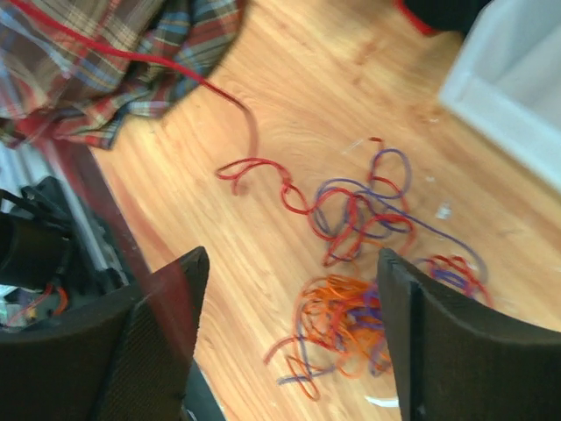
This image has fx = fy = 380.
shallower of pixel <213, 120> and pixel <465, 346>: pixel <465, 346>
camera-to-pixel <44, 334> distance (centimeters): 7
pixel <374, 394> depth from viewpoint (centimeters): 25
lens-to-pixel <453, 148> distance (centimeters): 28
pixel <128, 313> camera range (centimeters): 9
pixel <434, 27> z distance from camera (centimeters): 20
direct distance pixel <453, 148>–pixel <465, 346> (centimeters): 25
